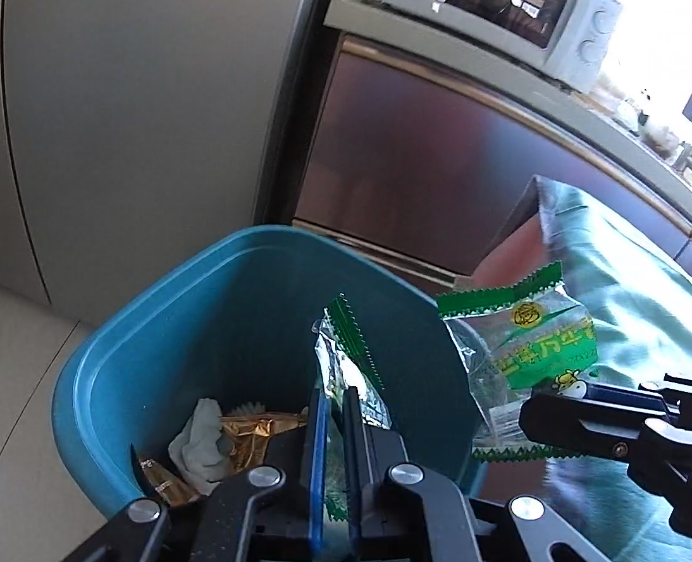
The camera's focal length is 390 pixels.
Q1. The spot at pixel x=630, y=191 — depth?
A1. 0.508 metres

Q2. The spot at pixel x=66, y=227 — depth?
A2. 0.588 metres

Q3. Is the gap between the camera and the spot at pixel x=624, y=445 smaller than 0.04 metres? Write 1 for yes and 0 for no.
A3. 0

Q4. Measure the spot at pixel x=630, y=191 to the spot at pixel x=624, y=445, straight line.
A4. 0.607 metres

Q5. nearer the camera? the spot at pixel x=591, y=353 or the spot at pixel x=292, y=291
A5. The spot at pixel x=591, y=353

